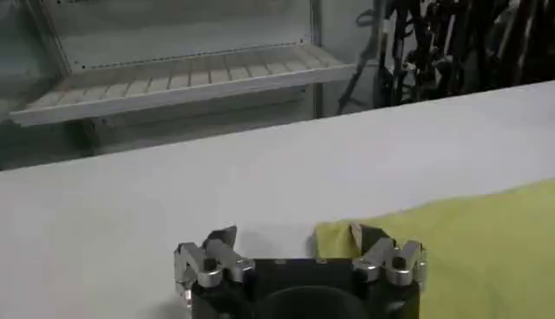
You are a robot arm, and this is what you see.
Of pixel [512, 183] and pixel [185, 87], the camera is closer to pixel [512, 183].
The distance from the camera to pixel [340, 188] is 27 cm.
The image puts pixel [165, 171] at a depth of 32 cm.
